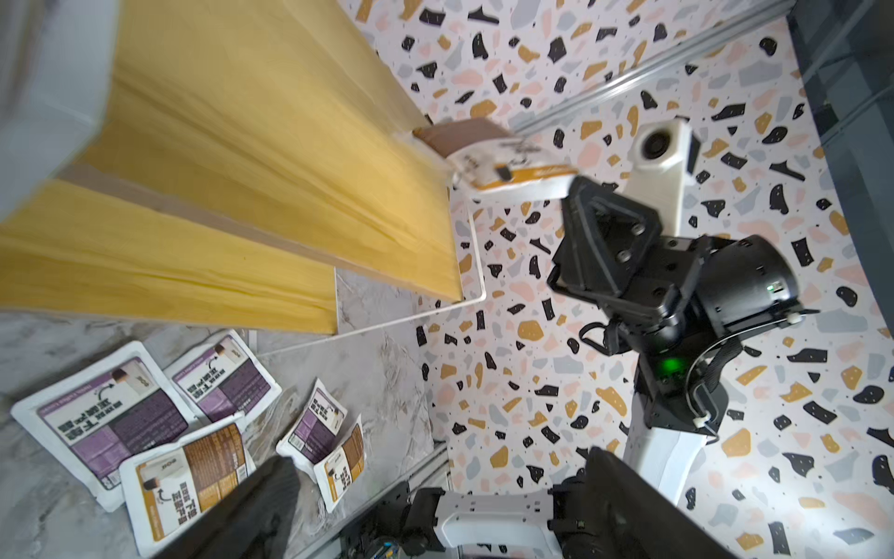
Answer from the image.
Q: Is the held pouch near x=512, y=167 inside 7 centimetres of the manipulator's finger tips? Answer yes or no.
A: no
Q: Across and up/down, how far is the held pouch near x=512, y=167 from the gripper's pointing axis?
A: right 3.8 centimetres, then up 6.8 centimetres
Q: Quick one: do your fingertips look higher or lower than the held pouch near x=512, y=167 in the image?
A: lower
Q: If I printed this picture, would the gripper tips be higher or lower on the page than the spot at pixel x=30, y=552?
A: higher
